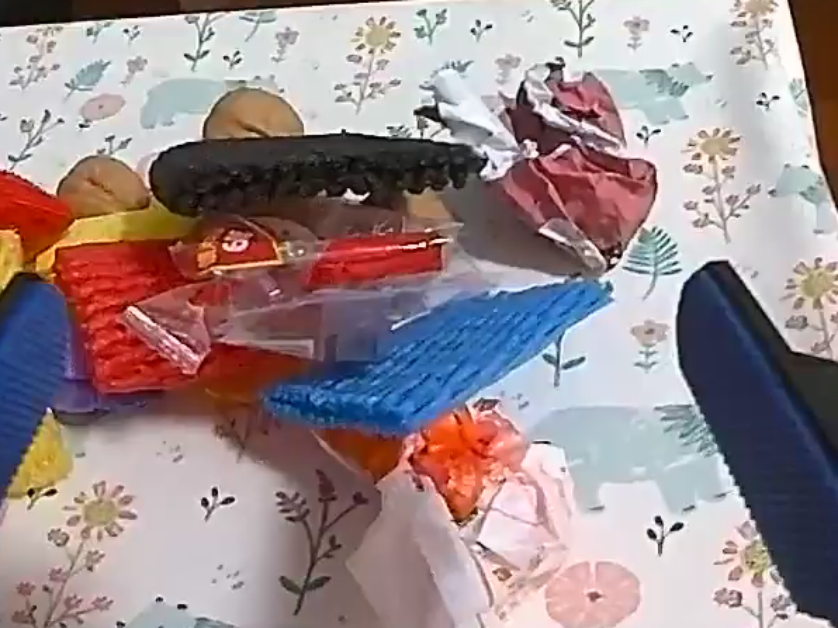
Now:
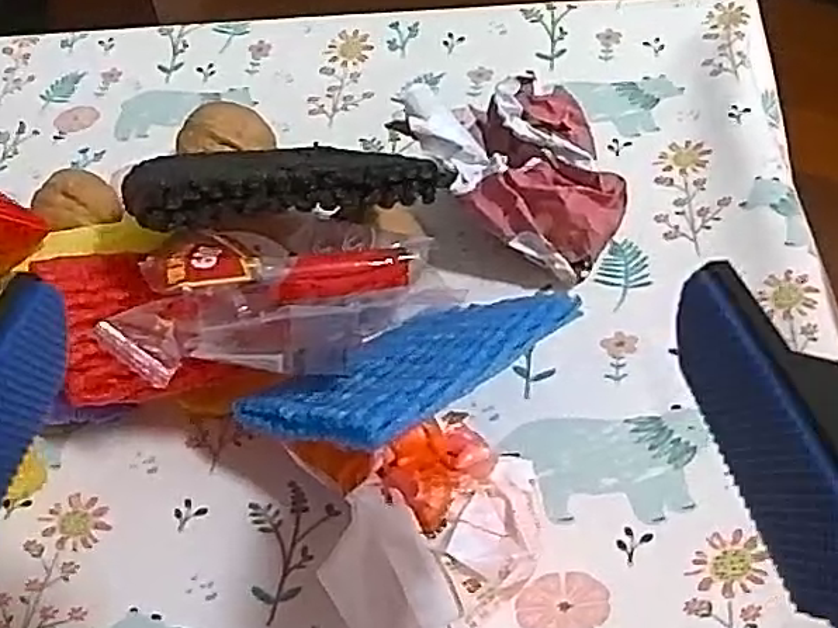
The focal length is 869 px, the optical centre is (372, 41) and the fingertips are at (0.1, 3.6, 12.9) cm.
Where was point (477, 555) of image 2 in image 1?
[508, 543]
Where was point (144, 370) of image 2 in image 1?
[173, 355]
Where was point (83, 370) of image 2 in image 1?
[109, 356]
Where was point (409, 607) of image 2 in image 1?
[440, 597]
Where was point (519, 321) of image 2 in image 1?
[549, 307]
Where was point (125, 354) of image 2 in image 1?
[154, 339]
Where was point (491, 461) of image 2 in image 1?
[522, 449]
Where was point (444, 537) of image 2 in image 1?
[475, 526]
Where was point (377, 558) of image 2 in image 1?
[407, 547]
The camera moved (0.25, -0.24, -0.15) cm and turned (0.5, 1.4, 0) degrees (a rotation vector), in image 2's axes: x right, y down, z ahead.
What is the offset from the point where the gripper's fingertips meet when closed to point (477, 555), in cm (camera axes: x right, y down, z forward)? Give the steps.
Same point in image 1: (508, 543)
Lens distortion: too large to triangulate
Depth by eye ≈ 16.7 cm
Right of the camera ≈ 2.3 cm
Down from the camera ≈ 11.4 cm
Offset = (right, down, depth) - fingertips = (2.3, 11.4, 16.7) - (0.1, 3.6, 12.9) = (2.2, 7.8, 3.8) cm
Between the fingers? no
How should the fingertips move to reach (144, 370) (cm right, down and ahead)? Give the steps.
Same point in image 1: (173, 355)
Lens distortion: too large to triangulate
Depth by eye ≈ 18.5 cm
Right of the camera ≈ -5.2 cm
Down from the camera ≈ 7.6 cm
Offset = (right, down, depth) - fingertips = (-5.2, 7.6, 18.5) - (0.1, 3.6, 12.9) = (-5.3, 4.0, 5.6) cm
Between the fingers? no
